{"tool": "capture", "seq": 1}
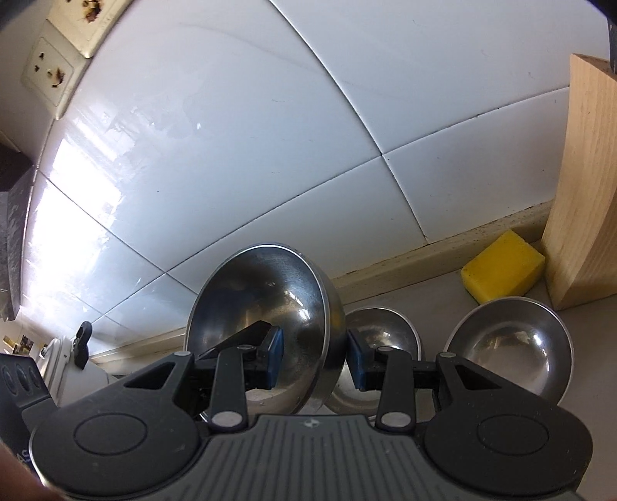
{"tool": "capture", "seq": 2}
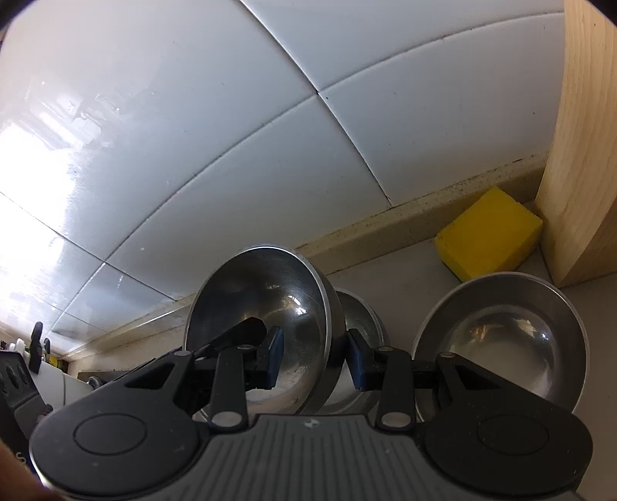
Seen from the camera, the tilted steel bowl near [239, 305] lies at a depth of 0.184 metres.
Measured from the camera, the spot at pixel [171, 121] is 0.162 metres away.
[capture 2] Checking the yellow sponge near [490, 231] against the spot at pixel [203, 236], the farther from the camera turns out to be the spot at pixel [203, 236].
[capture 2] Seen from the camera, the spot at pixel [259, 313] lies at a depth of 0.186 metres.
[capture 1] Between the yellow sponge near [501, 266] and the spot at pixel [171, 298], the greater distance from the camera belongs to the spot at pixel [171, 298].
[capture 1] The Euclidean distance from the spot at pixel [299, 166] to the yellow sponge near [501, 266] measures 0.210 metres.
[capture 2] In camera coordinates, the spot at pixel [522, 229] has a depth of 0.166 metres.
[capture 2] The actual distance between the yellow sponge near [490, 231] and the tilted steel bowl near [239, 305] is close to 0.187 metres.
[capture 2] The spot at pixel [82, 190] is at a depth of 0.200 metres.
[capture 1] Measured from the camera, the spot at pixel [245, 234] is 0.305 metres away.
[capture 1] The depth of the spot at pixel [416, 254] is 0.300 metres.
